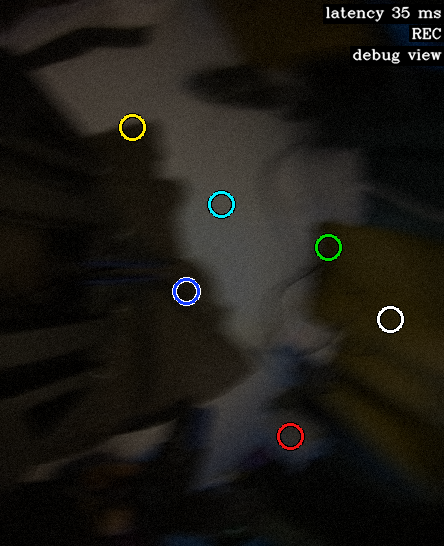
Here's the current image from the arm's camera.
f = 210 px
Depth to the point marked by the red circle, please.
The distance from the camera to the point marked by the red circle is 12.8 inches.
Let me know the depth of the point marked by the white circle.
The z-distance from the camera to the point marked by the white circle is 7.4 inches.
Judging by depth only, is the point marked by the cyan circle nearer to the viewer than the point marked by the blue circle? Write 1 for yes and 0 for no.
0
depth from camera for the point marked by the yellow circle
By my estimate, the point marked by the yellow circle is 3.9 inches from the camera.
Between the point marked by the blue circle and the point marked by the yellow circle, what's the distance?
The point marked by the blue circle and the point marked by the yellow circle sit about 4.4 inches from each other.
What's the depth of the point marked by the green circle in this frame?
The camera sees the point marked by the green circle at a depth of 10.6 inches.
